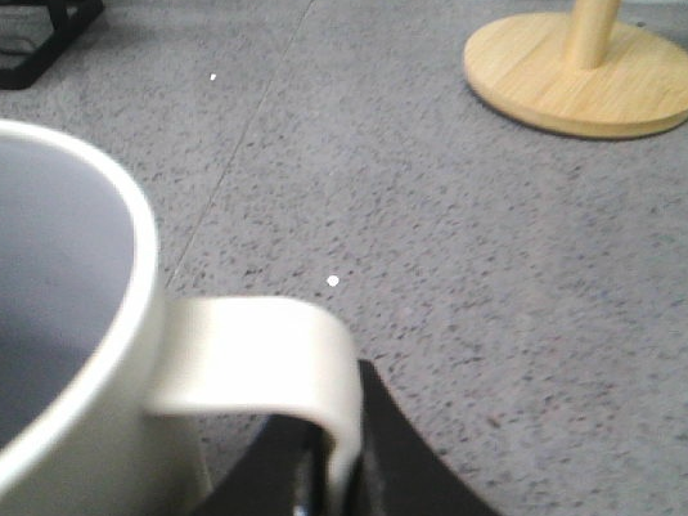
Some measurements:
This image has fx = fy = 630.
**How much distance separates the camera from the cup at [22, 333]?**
0.124m

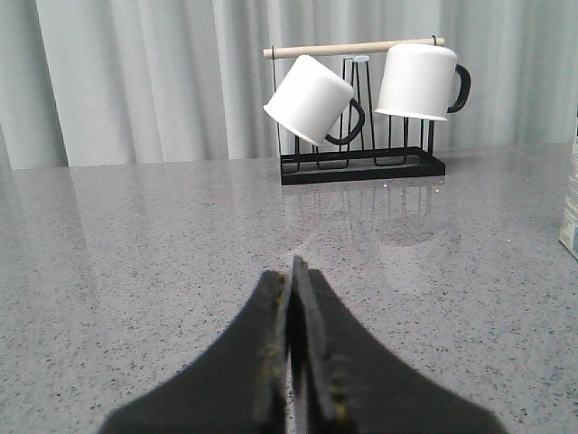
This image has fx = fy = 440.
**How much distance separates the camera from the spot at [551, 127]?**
0.756m

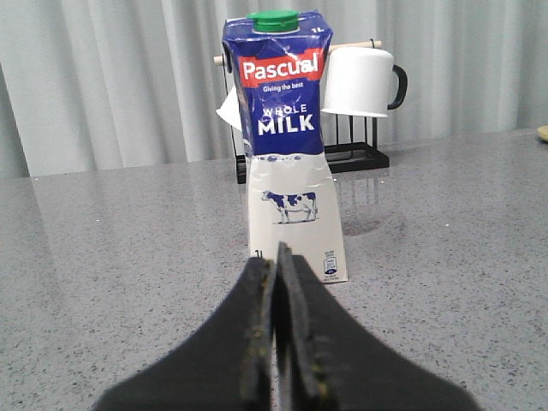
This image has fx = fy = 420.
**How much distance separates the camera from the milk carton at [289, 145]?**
0.278m

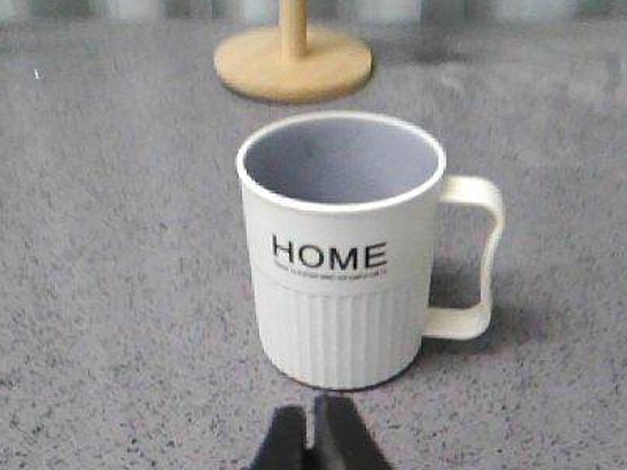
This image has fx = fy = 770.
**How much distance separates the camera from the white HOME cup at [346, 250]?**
0.274m

